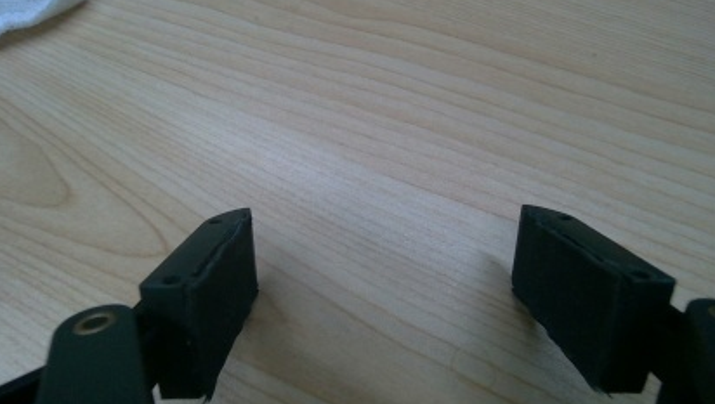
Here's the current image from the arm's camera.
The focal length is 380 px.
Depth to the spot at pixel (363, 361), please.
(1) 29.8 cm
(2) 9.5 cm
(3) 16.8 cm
(2) 9.5 cm
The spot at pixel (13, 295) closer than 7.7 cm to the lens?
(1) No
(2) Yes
(1) No
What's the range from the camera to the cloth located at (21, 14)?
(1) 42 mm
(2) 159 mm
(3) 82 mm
(2) 159 mm
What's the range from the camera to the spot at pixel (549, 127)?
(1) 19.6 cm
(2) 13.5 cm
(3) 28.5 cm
(2) 13.5 cm
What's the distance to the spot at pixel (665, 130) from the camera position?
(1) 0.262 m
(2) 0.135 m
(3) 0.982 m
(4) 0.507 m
(2) 0.135 m
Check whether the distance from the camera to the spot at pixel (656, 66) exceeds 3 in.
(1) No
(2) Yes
(2) Yes
